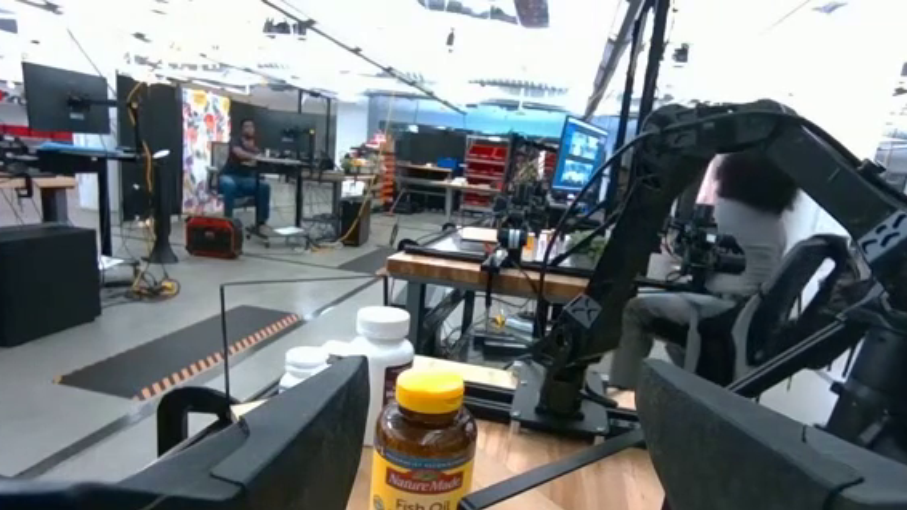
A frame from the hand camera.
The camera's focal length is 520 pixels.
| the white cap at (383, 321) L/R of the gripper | Left. |
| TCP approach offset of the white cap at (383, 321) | 36.6 cm. |
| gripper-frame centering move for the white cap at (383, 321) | Left 9.2 cm, down 14.2 cm. |
